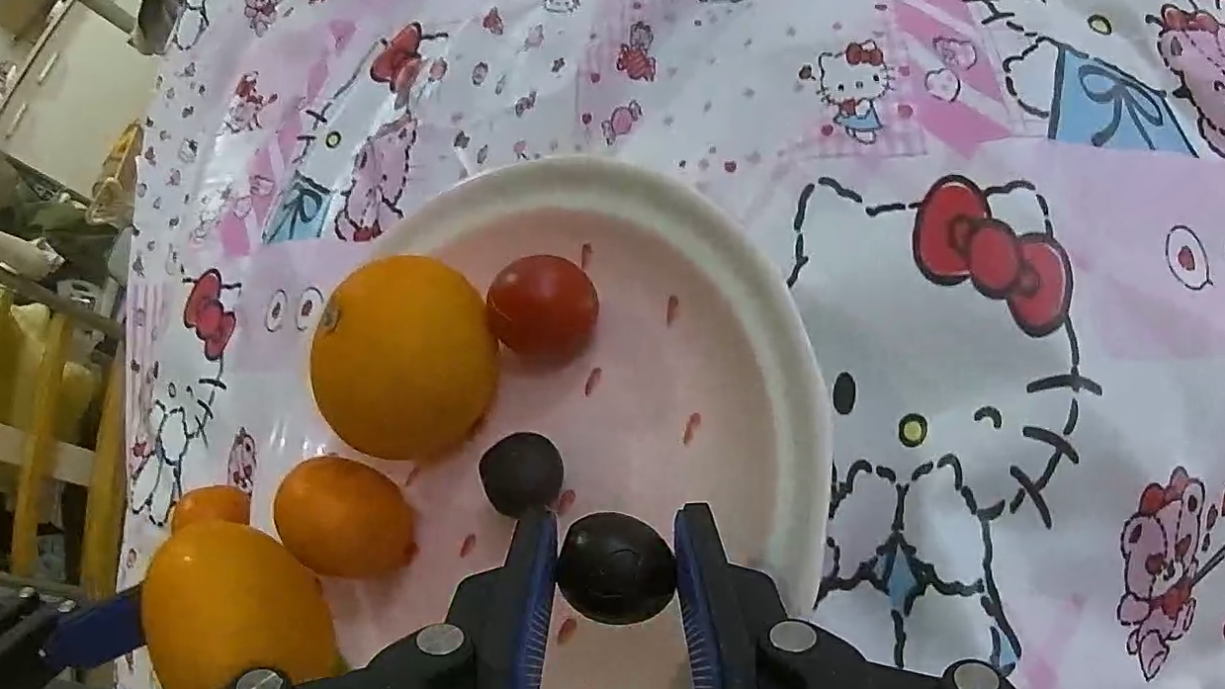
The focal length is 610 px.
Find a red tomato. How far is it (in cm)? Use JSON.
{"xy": [541, 303], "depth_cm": 16.9}
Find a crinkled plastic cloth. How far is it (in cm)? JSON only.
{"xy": [1035, 36], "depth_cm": 13.4}
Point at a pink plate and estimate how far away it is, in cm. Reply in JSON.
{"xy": [695, 396], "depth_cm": 16.0}
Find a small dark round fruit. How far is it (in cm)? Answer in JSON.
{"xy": [613, 566], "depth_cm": 11.7}
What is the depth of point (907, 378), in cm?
13.1
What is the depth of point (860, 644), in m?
0.12
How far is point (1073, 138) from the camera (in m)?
0.12
